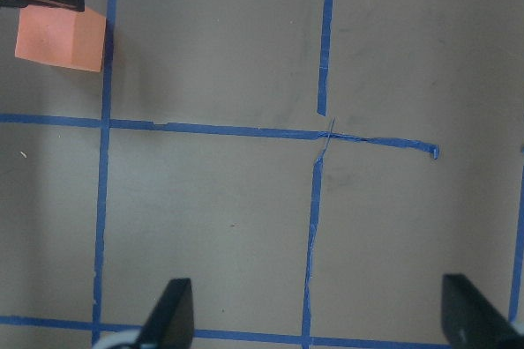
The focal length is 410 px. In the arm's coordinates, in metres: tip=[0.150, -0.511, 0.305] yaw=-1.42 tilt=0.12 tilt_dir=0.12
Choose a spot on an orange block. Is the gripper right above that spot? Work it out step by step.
Orange block: at (56, 36)
Spot straight below the gripper: (297, 195)
Offset right in the picture ~ -0.231 m
Offset up in the picture ~ 0.168 m
Picture right, in the arm's axes = (cos(yaw), sin(yaw)) = (cos(-1.42), sin(-1.42)) = (0.150, -0.989)
Picture up, in the arm's axes = (-sin(yaw), cos(yaw)) = (0.989, 0.150)
Move = offset right * picture right + offset up * picture up = -0.231 * (0.150, -0.989) + 0.168 * (0.989, 0.150) = (0.132, 0.254) m
New position = tip + move = (0.150, -0.511) + (0.132, 0.254) = (0.282, -0.257) m
Distance to move = sqrt(0.132**2 + 0.254**2) = 0.286 m
Lined up (within 0.02 m)? 0.286 >= 0.02, so no
